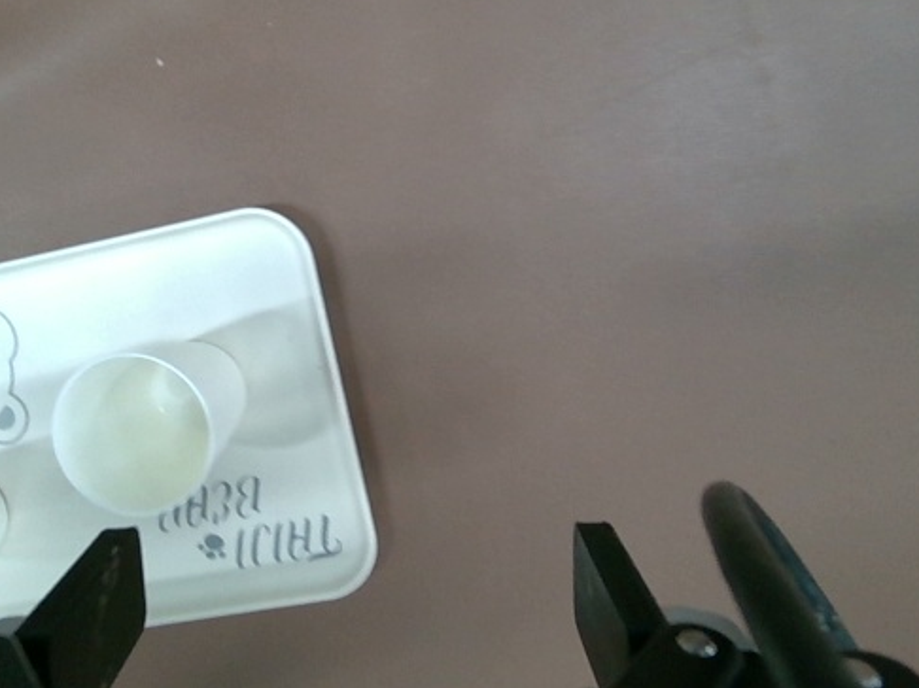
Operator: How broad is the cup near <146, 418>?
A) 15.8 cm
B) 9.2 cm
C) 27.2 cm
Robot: B
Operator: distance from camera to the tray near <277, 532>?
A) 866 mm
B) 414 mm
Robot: B
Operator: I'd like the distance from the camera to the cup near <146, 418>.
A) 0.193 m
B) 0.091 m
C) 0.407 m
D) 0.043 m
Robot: C
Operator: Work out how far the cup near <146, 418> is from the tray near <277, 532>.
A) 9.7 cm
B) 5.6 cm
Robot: A
